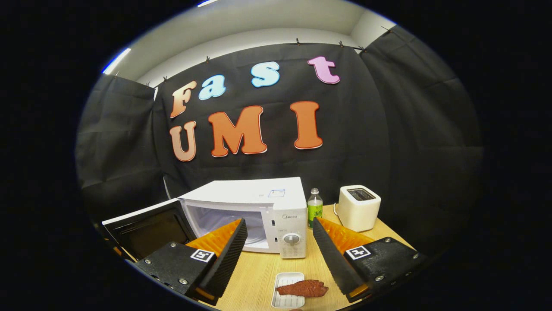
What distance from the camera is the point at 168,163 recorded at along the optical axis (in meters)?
0.783

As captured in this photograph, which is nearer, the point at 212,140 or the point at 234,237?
the point at 234,237

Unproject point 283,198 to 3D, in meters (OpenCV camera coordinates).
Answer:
(0.016, 0.112, 0.333)

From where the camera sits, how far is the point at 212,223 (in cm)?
45.6

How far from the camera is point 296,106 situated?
711mm

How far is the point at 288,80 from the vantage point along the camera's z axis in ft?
2.295

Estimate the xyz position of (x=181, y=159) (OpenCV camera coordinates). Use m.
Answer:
(-0.669, 0.004, 0.792)

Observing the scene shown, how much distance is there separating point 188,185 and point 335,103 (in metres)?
1.136

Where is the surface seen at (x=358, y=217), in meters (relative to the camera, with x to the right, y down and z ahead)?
(0.269, 0.225, 0.365)

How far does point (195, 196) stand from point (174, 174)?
650 millimetres

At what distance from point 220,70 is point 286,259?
1.229 m

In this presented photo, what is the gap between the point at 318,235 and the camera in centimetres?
11.9

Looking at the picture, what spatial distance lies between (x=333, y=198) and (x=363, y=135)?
0.451 metres

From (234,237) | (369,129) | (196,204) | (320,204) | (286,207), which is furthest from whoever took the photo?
(369,129)

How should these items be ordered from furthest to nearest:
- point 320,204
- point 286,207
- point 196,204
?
point 320,204 → point 196,204 → point 286,207

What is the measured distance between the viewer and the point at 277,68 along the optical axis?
0.700 m

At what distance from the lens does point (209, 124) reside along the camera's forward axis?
30.06 inches

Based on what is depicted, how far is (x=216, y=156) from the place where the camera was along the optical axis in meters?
0.773

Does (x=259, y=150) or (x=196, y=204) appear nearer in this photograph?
(x=196, y=204)

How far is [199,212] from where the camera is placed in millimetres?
432

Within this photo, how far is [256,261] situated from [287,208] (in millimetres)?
250

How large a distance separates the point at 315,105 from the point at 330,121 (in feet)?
0.439

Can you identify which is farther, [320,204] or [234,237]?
[320,204]
